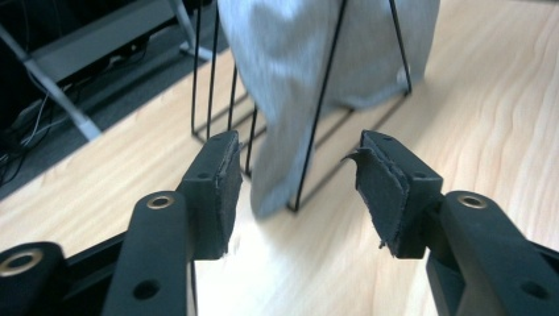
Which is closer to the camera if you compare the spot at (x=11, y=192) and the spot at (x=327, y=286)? spot at (x=327, y=286)
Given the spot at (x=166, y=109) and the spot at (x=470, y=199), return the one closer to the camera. spot at (x=470, y=199)
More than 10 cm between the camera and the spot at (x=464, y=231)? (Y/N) N
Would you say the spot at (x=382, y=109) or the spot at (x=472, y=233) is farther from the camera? spot at (x=382, y=109)
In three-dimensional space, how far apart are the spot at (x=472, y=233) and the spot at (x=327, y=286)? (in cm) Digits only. 16.3
